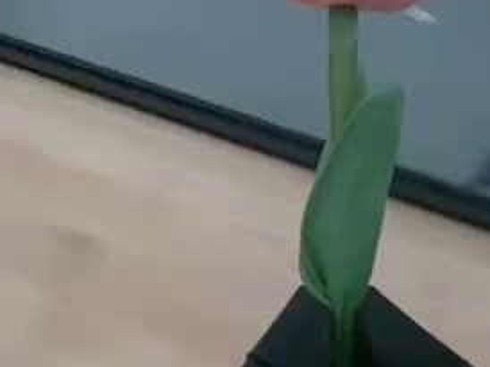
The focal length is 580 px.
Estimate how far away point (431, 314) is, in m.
0.39
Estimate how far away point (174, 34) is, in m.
1.59
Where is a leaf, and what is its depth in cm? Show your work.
Pixel: (344, 215)
Edge pixels: (311, 191), (384, 207)
Size in pixels = sqrt((384 - 311)**2 + (207 - 191)**2) = 75 px
Actual size ~ 1.2 cm
Distance = focal length * actual size / size in pixels = 580 * 1.2 / 75 = 9.3 cm
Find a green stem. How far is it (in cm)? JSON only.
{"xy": [347, 86], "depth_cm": 9.7}
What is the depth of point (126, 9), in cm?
164.5
